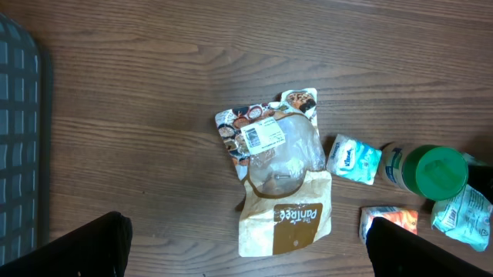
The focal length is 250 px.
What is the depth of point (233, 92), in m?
0.361
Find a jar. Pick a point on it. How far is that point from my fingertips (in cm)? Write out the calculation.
Where the fingertips would meet: pixel (245, 227), depth ≈ 9.5 cm
Jar: pixel (425, 168), depth ≈ 29.4 cm
Forward = object depth − fingertip depth = 29.4 − 9.5 = 19.9 cm
Right of the fingertips ≈ 21.2 cm
Down from the fingertips ≈ 0.2 cm
Total distance = √(forward² + right² + down²) = √(19.9² + 21.2² + 0.2²) = 29.1 cm
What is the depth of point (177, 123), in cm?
36.0
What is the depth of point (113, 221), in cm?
8.8
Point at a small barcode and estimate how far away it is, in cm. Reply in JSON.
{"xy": [254, 141], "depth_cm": 31.6}
